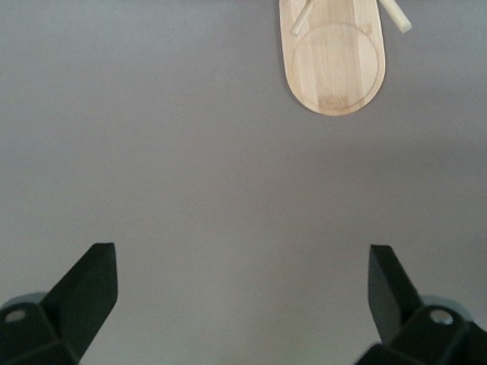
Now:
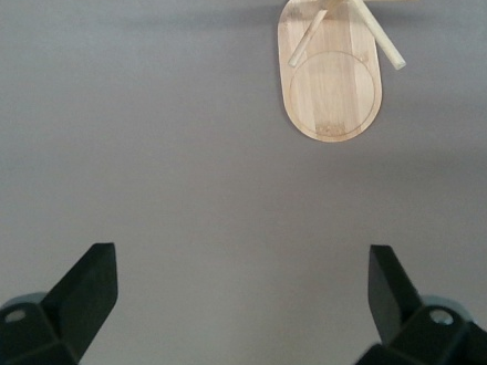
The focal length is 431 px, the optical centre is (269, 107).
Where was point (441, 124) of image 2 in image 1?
[445, 97]
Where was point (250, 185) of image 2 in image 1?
[252, 159]
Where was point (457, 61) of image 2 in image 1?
[462, 32]
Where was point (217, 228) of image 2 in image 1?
[219, 202]
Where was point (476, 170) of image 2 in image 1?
[480, 144]
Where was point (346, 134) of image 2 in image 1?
[350, 107]
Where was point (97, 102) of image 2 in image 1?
[97, 76]
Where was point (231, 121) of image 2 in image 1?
[233, 94]
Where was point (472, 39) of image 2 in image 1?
[477, 9]
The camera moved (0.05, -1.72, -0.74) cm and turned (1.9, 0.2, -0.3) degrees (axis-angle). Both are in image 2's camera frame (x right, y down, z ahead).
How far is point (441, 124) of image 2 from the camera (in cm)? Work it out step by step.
Same point in image 1: (445, 97)
Lens distortion: small
Corrected for the turn = (445, 97) rotated by (-1.9, -0.2, 0.3) degrees = (443, 112)
Disparity in y = 112 - 124 = -12 px
Pixels from centre = 112 - 107 = 5 px
Depth = (focal length · move down - pixels from centre · move ahead) / disparity = (431 · (-1.72) - 5 · (-0.74)) / (-12) = (-741.32 - (-3.7)) / (-12) = -737.62 / (-12) = 61.5 cm
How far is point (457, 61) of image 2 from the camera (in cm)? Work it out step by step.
Same point in image 1: (462, 32)
Lens distortion: small
Corrected for the turn = (462, 32) rotated by (-1.9, -0.2, 0.3) degrees = (460, 48)
Disparity in y = 48 - 61 = -13 px
Pixels from centre = 48 - 107 = -59 px
Depth = (focal length · move down - pixels from centre · move ahead) / disparity = (431 · (-1.72) - (-59) · (-0.74)) / (-13) = (-741.32 - 43.66) / (-13) = -784.98 / (-13) = 60.4 cm
